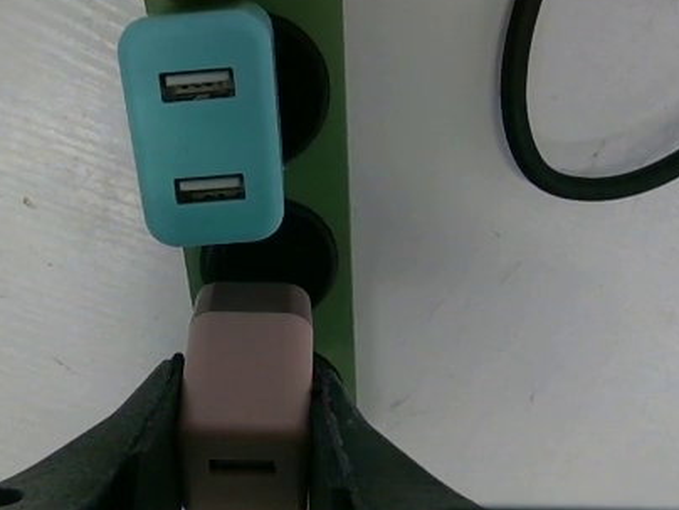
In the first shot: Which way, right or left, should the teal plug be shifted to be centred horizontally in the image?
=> right
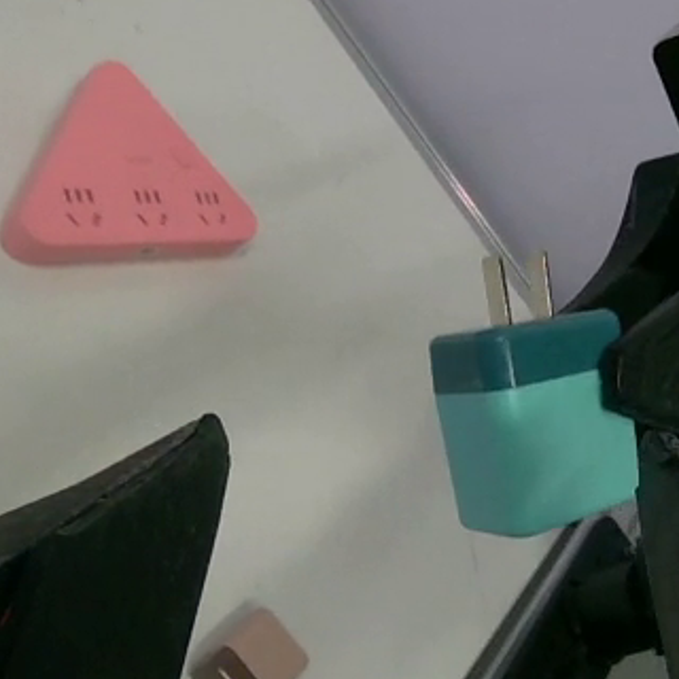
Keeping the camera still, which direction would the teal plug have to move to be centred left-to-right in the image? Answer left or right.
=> left
